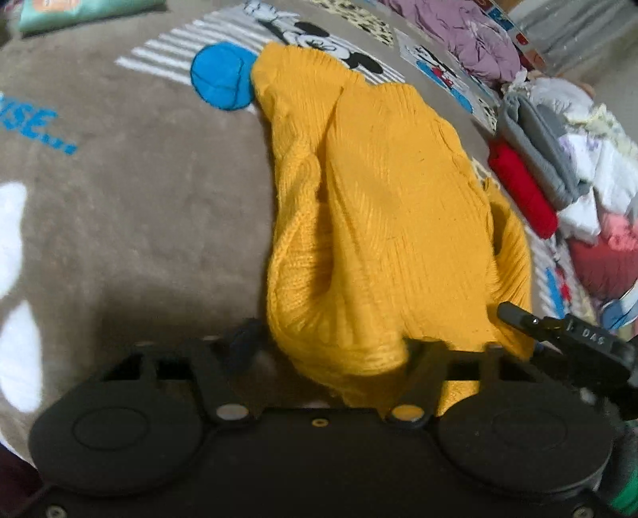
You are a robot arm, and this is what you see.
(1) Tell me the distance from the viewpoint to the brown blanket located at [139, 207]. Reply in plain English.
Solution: Relative to the camera, the brown blanket located at [139, 207] sits at a depth of 14.6 centimetres.
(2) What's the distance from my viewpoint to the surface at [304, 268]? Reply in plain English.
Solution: Judging by eye, the surface at [304, 268] is 15.1 centimetres from the camera.
